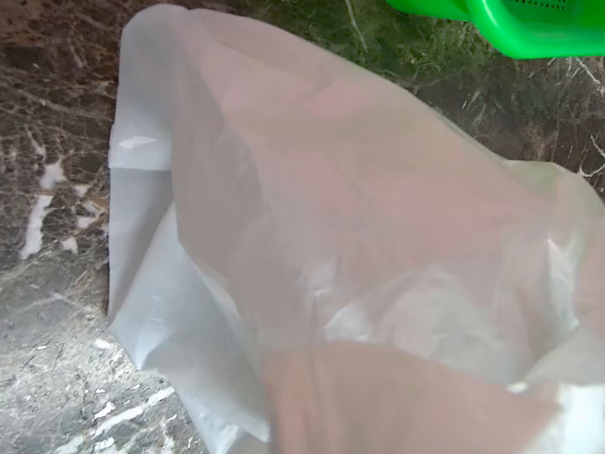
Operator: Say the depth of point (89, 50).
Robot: roughly 0.168 metres
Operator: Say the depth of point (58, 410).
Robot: roughly 0.199 metres
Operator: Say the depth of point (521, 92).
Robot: roughly 0.362 metres
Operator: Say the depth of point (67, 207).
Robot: roughly 0.179 metres
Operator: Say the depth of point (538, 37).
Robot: roughly 0.182 metres
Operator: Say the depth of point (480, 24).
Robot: roughly 0.164 metres
